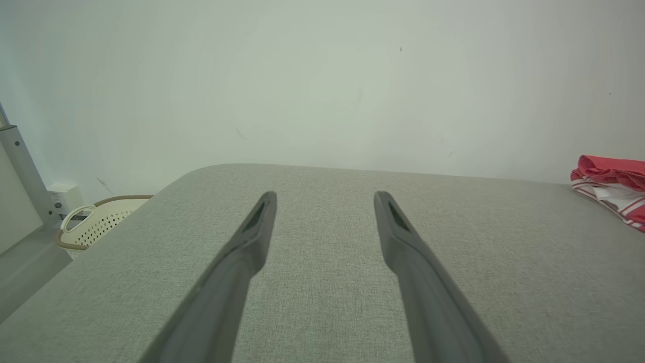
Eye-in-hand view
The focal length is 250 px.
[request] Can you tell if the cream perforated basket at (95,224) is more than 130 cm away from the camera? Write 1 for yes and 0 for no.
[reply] 0
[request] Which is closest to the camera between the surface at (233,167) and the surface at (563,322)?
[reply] The surface at (563,322).
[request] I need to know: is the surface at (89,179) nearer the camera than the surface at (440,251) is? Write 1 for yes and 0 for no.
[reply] 0
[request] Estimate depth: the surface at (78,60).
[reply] Approx. 56.4 cm.
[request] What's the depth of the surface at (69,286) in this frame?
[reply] Approx. 23.2 cm.
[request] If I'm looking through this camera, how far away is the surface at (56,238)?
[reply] Approx. 52.7 cm.
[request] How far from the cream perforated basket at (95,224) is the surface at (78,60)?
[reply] Approx. 42.4 cm.
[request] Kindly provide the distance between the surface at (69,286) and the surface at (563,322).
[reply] Approx. 46.3 cm.
